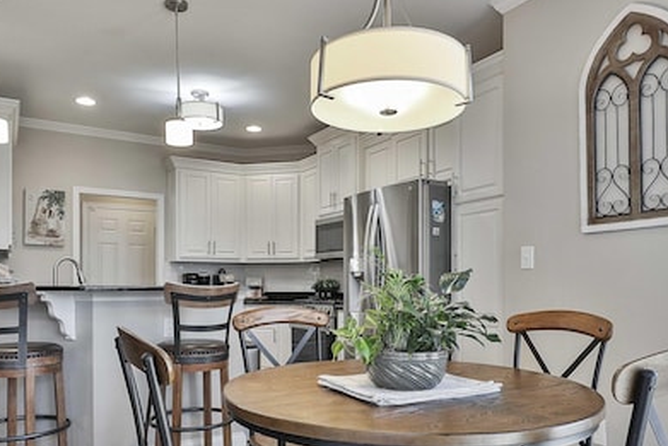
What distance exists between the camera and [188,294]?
8.74 feet

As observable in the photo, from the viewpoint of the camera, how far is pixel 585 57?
2.79 meters

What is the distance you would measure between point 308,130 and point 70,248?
8.68ft

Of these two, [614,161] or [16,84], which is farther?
[16,84]

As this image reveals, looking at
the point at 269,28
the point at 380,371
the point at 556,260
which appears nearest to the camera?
the point at 380,371

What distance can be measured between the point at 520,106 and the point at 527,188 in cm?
46

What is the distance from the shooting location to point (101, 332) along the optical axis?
2985mm

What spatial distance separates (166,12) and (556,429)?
318 centimetres

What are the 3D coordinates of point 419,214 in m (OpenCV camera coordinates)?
(0.56, -0.05, 3.62)

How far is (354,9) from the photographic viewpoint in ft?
11.0

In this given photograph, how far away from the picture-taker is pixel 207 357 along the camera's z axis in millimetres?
2798

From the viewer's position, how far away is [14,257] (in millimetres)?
5126

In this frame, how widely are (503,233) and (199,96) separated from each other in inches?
101

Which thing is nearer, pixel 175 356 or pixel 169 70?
pixel 175 356

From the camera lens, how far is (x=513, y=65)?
321cm

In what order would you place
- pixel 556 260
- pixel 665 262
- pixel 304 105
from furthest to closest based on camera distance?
pixel 304 105 > pixel 556 260 > pixel 665 262

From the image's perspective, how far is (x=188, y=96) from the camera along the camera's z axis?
4797 mm

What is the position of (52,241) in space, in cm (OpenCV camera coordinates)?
(-271, 19, 528)

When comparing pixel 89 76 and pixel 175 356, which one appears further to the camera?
pixel 89 76

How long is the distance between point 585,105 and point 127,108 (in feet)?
12.6

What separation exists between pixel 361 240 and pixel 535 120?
171 centimetres

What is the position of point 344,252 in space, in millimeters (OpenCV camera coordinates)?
(86, 257, 4682)

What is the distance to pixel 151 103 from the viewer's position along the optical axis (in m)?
4.90
